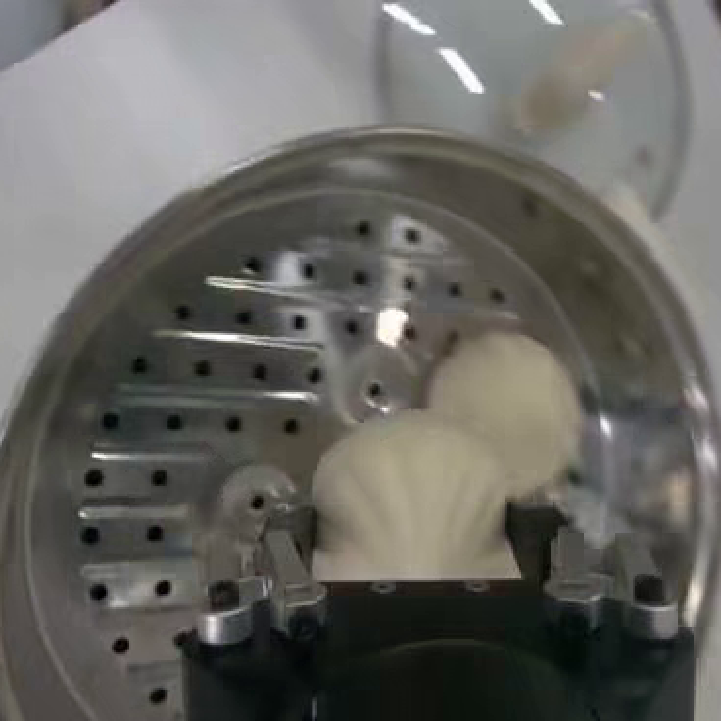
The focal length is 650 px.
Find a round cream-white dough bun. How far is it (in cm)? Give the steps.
Pixel: (500, 388)
Edges: (459, 346), (569, 464)
Size in the image = sqrt((569 - 459)**2 + (464 - 346)**2) = 161 px
True size ~ 7.6 cm
Depth = focal length * true size / size in the image = 650 * 7.6 / 161 = 30.7 cm
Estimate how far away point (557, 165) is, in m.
0.51
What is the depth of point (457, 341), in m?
0.32
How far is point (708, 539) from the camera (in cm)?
30.3
